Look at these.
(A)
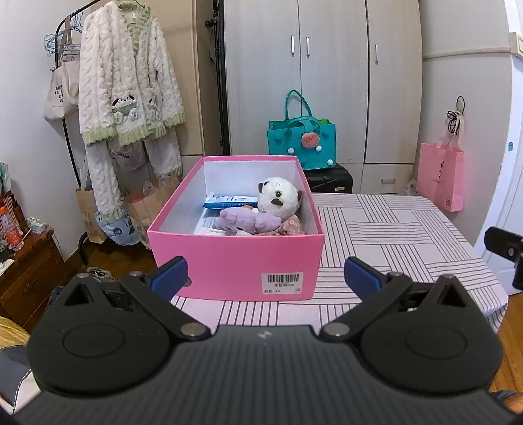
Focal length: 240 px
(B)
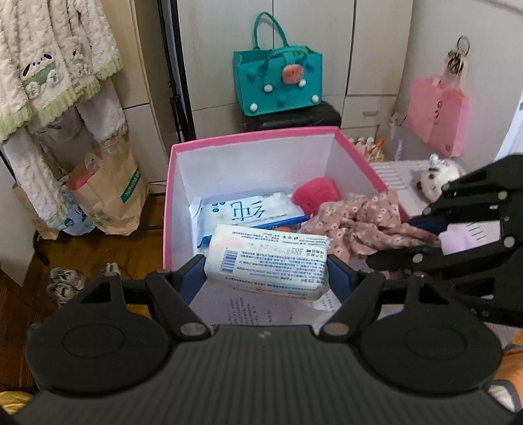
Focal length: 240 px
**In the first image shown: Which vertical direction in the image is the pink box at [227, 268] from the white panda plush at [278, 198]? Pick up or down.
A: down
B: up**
A: down

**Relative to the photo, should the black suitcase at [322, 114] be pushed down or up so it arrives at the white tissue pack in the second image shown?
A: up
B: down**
B: down

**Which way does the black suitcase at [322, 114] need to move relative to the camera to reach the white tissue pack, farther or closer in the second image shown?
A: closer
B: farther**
A: closer

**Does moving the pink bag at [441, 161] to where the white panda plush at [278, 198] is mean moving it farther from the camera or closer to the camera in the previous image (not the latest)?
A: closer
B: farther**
A: closer

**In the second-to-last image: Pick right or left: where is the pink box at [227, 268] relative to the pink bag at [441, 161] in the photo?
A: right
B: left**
B: left

